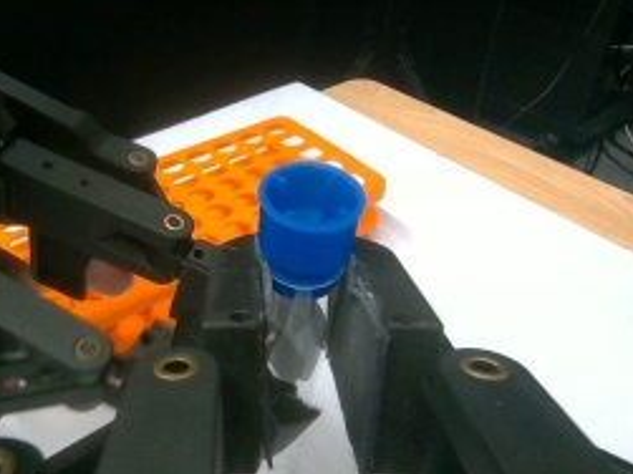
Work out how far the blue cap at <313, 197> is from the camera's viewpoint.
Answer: 7.7 centimetres
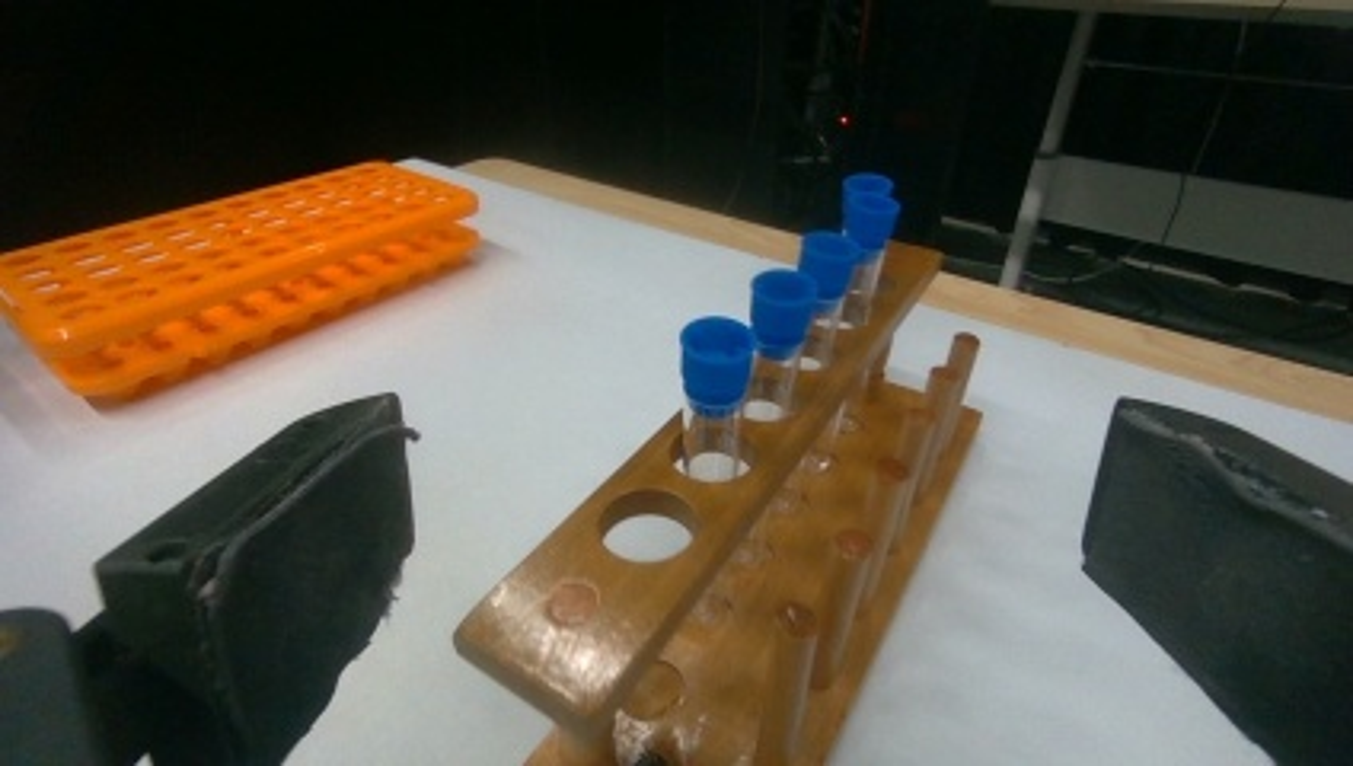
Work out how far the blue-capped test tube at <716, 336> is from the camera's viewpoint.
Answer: 15.8 centimetres
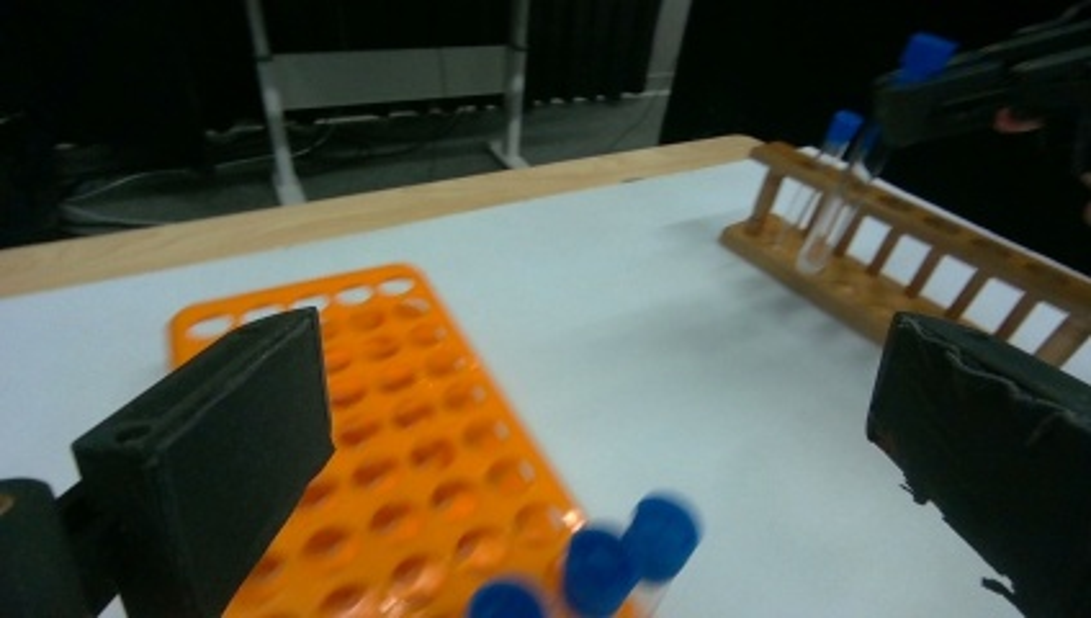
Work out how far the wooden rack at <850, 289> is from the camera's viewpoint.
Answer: 41.1 centimetres
